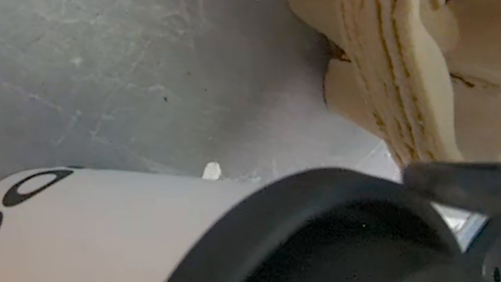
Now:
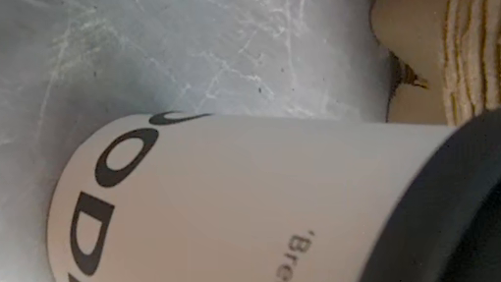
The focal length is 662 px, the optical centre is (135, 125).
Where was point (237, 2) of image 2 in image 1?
[121, 16]
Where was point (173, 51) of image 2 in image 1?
[54, 81]
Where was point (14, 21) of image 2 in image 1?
out of view
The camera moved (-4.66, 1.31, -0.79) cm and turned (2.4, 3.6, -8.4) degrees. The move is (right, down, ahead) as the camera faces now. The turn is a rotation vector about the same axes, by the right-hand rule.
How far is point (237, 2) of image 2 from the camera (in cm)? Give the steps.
Same point in image 1: (121, 16)
Lens distortion: small, but non-square pixels can throw off triangulation
Depth by eye ≈ 21.7 cm
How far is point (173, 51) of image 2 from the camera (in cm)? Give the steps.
Same point in image 1: (54, 81)
Lens distortion: small
With the camera's turn undone = (54, 81) rotated by (-2.4, -3.6, 8.4) degrees = (17, 94)
Parallax in x = 17 − 173 = -156 px
Pixels from centre = 17 − 135 = -118 px
Depth = (focal length × move right − pixels from centre × move ahead) / parallax = (662 × (-4.66) − (-118) × (-0.79)) / (-156) = (-3084.92 − 93.22) / (-156) = -3178.14 / (-156) = 20.4 cm
